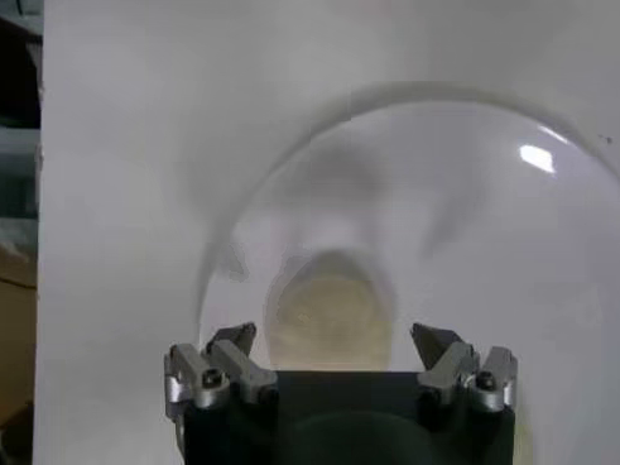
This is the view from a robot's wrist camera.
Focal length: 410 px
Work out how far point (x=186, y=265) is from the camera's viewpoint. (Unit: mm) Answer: Around 282 mm.
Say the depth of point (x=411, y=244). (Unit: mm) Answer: It's about 283 mm away.
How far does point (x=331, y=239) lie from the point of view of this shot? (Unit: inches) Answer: I'd estimate 11.0 in.
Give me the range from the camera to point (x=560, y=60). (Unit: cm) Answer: Approximately 29.5 cm.
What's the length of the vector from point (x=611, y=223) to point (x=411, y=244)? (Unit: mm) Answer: The distance is about 137 mm.
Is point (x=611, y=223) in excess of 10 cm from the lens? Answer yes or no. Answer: yes
